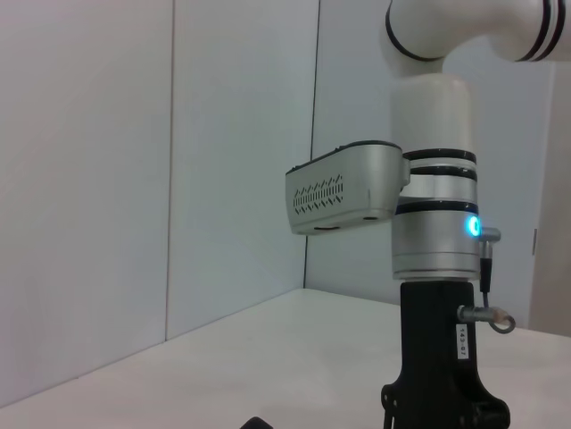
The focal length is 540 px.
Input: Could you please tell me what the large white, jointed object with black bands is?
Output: A robot arm
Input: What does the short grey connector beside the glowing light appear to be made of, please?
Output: Metal
Input: Pixel x=38, y=46 or the spot near x=462, y=342, which one's closer? Use a full sentence.
Output: Of the spot near x=462, y=342 and pixel x=38, y=46, the camera is closer to the spot near x=462, y=342.
Input: In this picture, how far from the camera is pixel x=197, y=43? Tell me briefly.
Output: In camera coordinates, pixel x=197, y=43 has a depth of 0.693 m.
Input: What is the distance between the camera and pixel x=513, y=346? Use a full sentence.
Output: Judging by eye, pixel x=513, y=346 is 0.761 m from the camera.
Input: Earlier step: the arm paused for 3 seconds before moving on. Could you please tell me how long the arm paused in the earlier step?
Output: 3 seconds
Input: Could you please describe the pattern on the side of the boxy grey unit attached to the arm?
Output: It has a row of narrow dark slots with slanted ends, like a vent or grille.
